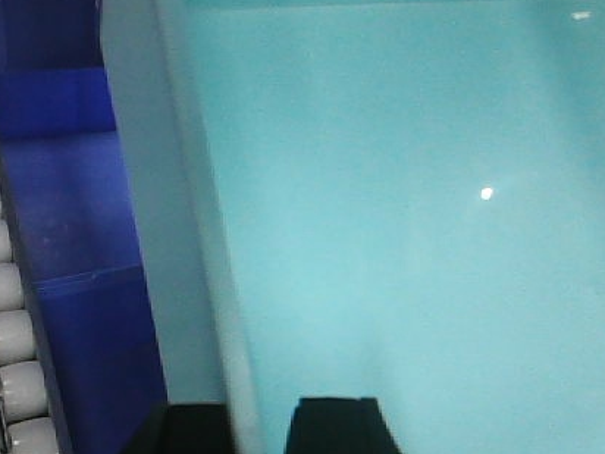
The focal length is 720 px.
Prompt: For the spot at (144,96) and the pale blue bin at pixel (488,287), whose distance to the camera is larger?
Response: pale blue bin at pixel (488,287)

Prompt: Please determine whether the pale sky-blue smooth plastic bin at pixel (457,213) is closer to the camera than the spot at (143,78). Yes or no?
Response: no

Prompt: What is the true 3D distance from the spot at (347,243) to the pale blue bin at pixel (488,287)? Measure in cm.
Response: 4.8

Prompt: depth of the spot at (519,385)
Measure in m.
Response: 0.229

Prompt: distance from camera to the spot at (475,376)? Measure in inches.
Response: 8.9

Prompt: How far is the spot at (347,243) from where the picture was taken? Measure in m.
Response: 0.223

